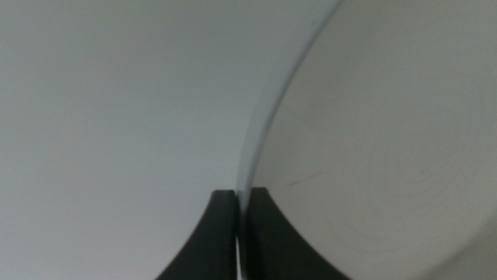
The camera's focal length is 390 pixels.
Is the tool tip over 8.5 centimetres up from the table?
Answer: Yep
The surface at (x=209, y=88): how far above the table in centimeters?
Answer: 0.0
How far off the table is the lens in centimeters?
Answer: 23.1
